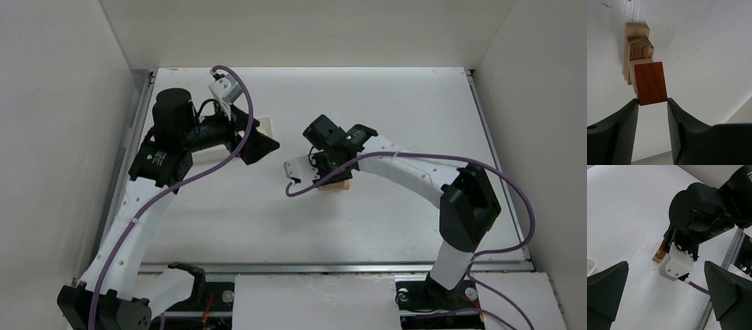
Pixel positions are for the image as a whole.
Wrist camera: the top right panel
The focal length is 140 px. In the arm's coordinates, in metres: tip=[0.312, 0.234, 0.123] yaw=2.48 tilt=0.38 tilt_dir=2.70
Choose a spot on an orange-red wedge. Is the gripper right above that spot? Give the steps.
Orange-red wedge: at (649, 82)
Going straight down, the gripper lands at: (631, 55)
Error right in the image ≈ 0.000 m
Error up in the image ≈ 0.023 m (measured in the arm's xy plane; from this camera angle, the point appears below the landing spot)
Image right, in the arm's axes = (cos(yaw), sin(yaw)) = (cos(2.48), sin(2.48)) = (-0.789, 0.614)
Image up, in the arm's axes = (-sin(yaw), cos(yaw)) = (-0.614, -0.789)
Move = error right · image right + error up · image up = 0.000 · (-0.789, 0.614) + 0.023 · (-0.614, -0.789) = (-0.014, -0.018) m
Target = tip + move = (0.312, 0.234) + (-0.014, -0.018) = (0.298, 0.216) m
Distance to move = √((-0.014)² + (-0.018)²) = 0.023 m
Lined up (within 0.02 m)? 0.023 ≥ 0.02, so no
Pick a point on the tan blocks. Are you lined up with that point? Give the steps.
Tan blocks: at (639, 44)
Going straight down, the gripper lands at: (631, 55)
Error right in the image ≈ 0.005 m
Error up in the image ≈ 0.036 m
Image right, in the arm's axes = (cos(yaw), sin(yaw)) = (cos(2.48), sin(2.48)) = (-0.789, 0.614)
Image up, in the arm's axes = (-sin(yaw), cos(yaw)) = (-0.614, -0.789)
Move = error right · image right + error up · image up = 0.005 · (-0.789, 0.614) + 0.036 · (-0.614, -0.789) = (-0.026, -0.025) m
Target = tip + move = (0.312, 0.234) + (-0.026, -0.025) = (0.286, 0.209) m
Distance to move = √((-0.026)² + (-0.025)²) = 0.036 m
Lined up (within 0.02 m)? 0.036 ≥ 0.02, so no
